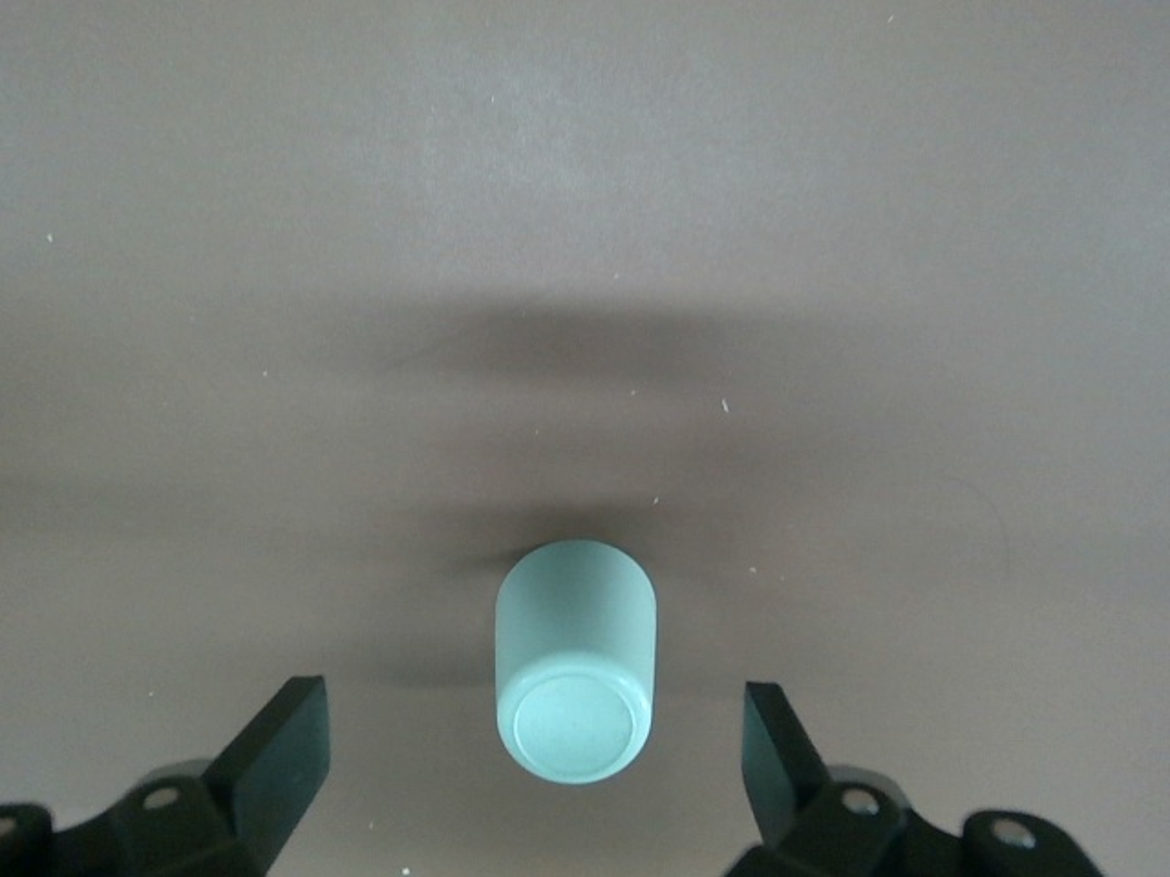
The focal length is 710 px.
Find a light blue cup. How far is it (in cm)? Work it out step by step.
Location: (574, 603)
Edges: (575, 541), (575, 782)
Apparent size = 782 - 541 = 241 px
True size: about 9.9 cm
Depth = focal length * true size / apparent size = 710 * 9.9 / 241 = 29.2 cm
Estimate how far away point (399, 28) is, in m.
0.264
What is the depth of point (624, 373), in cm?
30.2
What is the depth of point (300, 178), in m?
0.278
